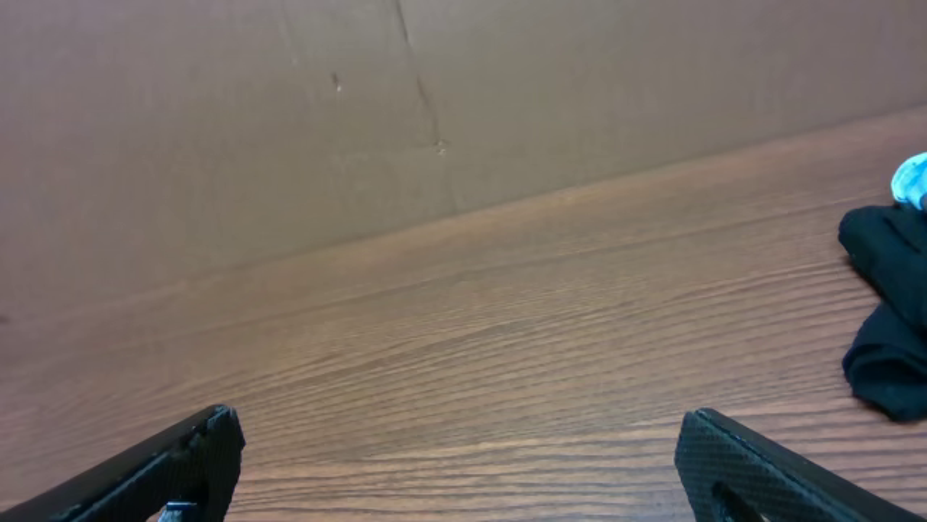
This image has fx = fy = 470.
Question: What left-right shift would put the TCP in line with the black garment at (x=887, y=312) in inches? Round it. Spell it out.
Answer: Right by ten inches

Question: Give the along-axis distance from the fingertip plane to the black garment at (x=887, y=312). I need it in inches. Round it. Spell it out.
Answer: Seven inches

